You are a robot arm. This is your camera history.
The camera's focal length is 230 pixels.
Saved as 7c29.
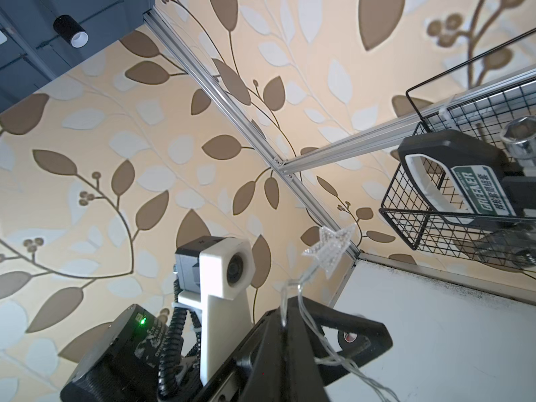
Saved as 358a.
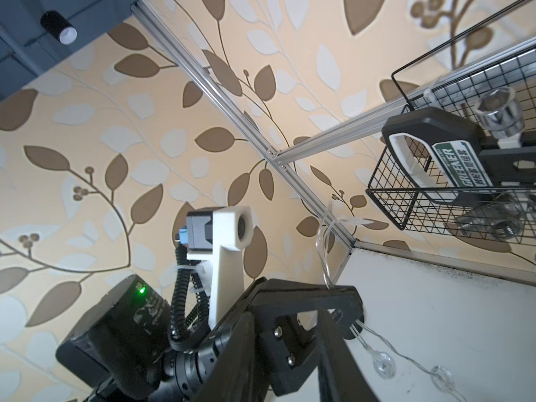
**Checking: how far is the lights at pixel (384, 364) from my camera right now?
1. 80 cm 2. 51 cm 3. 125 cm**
2. 51 cm

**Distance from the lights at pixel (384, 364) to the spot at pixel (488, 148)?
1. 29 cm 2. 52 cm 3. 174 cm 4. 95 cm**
2. 52 cm

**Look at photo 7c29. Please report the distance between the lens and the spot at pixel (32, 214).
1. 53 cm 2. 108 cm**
1. 53 cm

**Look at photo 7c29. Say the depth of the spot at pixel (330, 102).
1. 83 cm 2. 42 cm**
2. 42 cm

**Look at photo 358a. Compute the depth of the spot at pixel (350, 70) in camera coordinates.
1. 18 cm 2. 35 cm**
2. 35 cm

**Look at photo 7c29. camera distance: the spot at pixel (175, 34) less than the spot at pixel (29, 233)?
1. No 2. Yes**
1. No

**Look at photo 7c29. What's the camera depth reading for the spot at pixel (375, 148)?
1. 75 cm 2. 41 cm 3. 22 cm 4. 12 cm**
2. 41 cm

